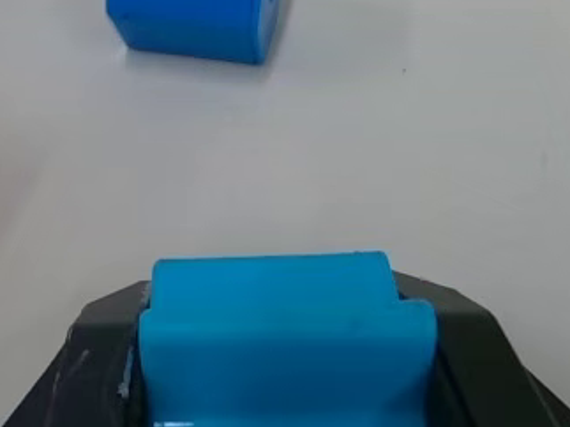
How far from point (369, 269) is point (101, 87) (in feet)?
0.299

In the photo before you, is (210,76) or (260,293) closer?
(260,293)

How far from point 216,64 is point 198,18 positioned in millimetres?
14

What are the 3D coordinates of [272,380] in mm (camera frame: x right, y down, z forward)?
(-1, 17, 70)

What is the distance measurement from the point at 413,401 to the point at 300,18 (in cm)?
11.4

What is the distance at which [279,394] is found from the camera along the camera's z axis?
0.233ft

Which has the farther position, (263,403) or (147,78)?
(147,78)

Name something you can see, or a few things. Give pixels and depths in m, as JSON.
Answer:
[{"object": "light blue block", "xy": [288, 360], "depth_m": 0.069}]

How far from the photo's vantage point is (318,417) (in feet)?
0.237

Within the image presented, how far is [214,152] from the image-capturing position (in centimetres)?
13.6

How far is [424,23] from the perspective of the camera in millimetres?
167

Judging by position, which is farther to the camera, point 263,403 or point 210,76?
point 210,76

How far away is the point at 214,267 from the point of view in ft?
0.255

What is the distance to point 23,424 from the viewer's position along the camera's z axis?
0.060 metres

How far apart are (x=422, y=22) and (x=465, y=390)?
12.0cm

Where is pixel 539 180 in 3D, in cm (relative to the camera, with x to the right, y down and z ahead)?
(4.7, -0.6, 13.6)

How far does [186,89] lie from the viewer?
14.8 centimetres

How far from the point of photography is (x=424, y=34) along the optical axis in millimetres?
165
